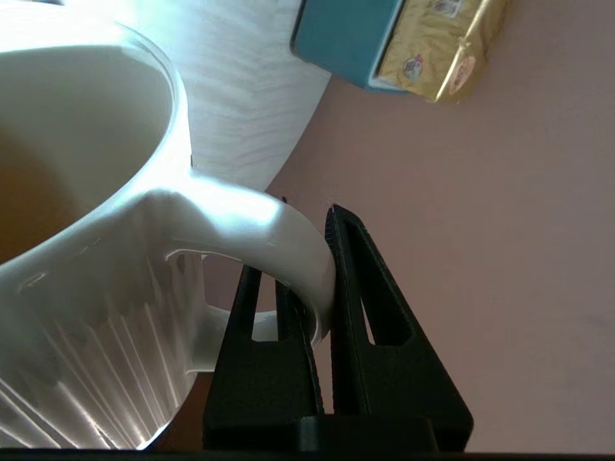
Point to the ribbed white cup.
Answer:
(59, 320)

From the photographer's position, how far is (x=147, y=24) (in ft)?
0.861

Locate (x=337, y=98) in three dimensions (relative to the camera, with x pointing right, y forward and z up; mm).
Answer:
(34, 497, 159)

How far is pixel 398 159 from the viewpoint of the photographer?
0.472 m

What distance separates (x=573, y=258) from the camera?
398 millimetres

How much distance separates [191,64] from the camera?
1.013ft

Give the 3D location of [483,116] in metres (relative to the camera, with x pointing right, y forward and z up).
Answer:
(0.171, 0.413, 0.112)

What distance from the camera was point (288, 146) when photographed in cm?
48.3

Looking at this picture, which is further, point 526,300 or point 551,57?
point 526,300

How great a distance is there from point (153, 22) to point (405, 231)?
33.9 cm

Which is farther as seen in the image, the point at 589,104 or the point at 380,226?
the point at 380,226

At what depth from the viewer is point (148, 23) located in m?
0.263

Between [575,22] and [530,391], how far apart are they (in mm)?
359

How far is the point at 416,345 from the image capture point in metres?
0.079

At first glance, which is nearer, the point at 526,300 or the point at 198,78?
the point at 198,78

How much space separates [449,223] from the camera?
45.6 cm

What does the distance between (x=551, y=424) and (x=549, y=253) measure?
0.188m

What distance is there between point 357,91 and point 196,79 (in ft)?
0.723
